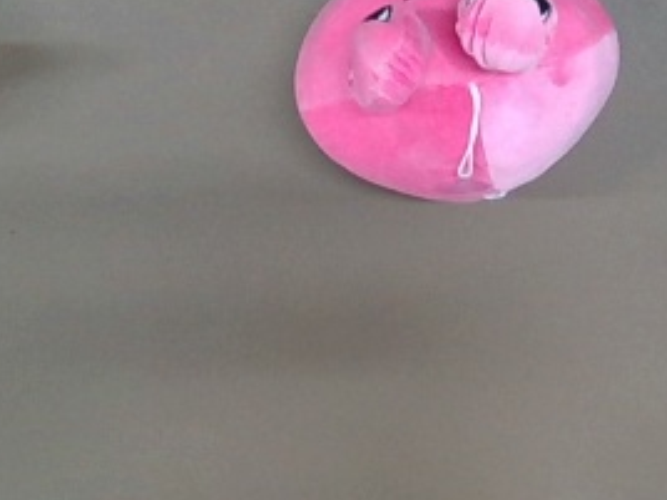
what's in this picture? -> a pink, rounded plush-looking thing with a thin white loop of cord sits at the top of a plain grey surface.
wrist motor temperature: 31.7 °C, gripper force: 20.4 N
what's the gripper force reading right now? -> 20.4 N
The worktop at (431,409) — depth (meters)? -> 0.700
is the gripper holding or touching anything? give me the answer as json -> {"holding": null, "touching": null}
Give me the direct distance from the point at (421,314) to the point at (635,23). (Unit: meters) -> 0.249
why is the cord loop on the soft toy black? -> the cord loop is actually white, not black.
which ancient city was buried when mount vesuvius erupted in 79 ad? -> pompeii was buried by the eruption, along with nearby herculaneum.
